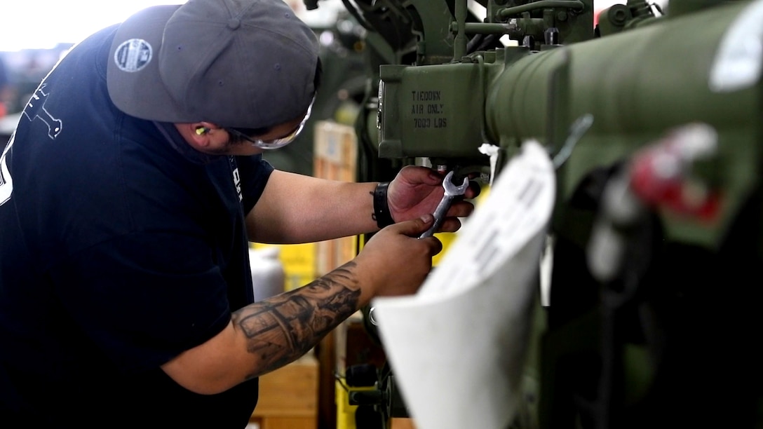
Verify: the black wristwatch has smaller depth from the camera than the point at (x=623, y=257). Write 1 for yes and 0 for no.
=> 0
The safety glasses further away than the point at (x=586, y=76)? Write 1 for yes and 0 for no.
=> 1
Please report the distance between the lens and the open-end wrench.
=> 1.79 m
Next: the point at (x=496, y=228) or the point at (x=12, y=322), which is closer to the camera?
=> the point at (x=496, y=228)
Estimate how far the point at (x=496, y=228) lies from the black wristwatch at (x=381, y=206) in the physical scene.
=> 0.77 m
